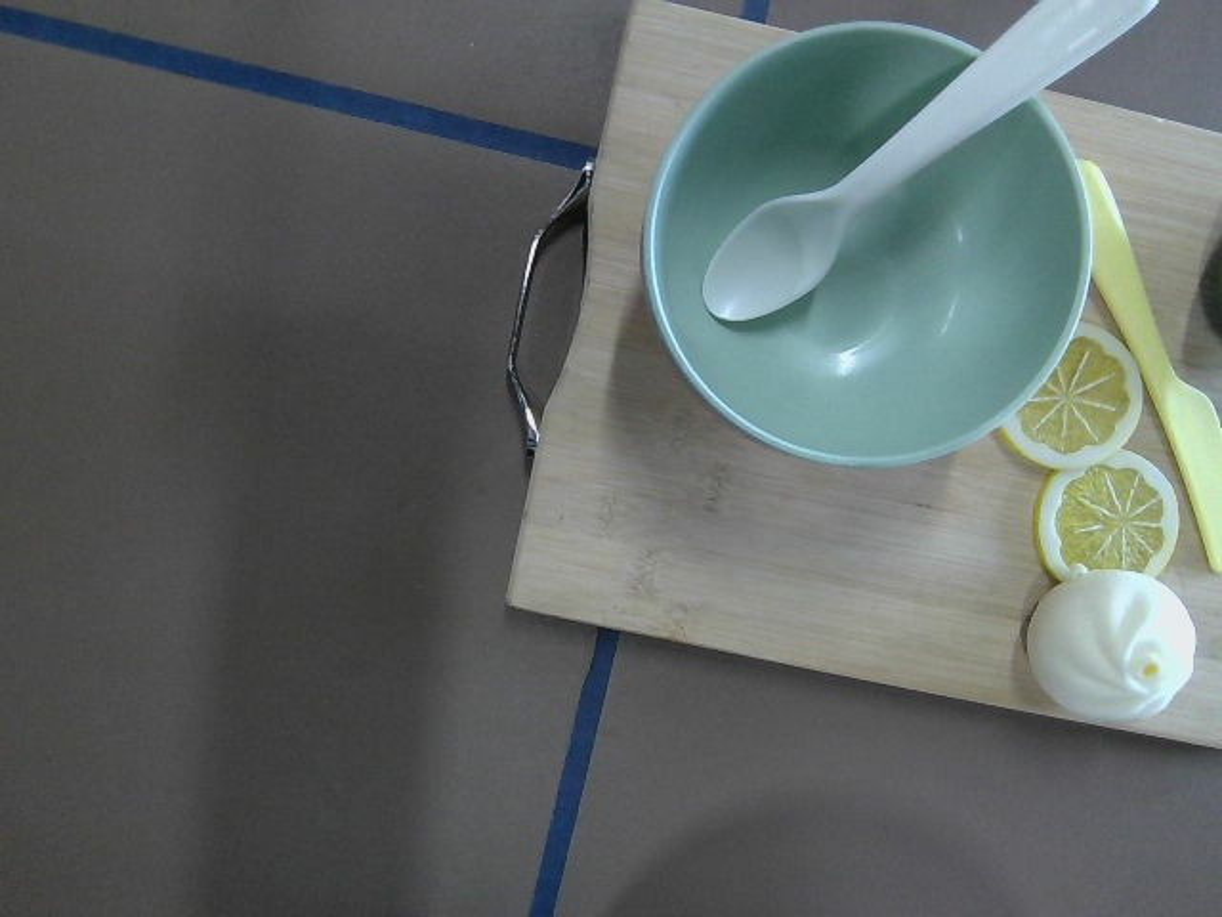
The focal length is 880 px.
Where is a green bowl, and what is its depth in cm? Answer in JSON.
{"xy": [944, 314], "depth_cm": 31.1}
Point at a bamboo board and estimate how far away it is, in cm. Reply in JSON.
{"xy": [673, 530], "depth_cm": 34.4}
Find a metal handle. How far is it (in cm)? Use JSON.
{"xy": [569, 209], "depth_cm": 34.6}
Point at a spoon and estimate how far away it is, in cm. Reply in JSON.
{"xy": [778, 253], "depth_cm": 30.7}
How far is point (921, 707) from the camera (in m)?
0.36
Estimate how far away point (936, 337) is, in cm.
31.0
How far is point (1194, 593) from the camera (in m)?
0.36
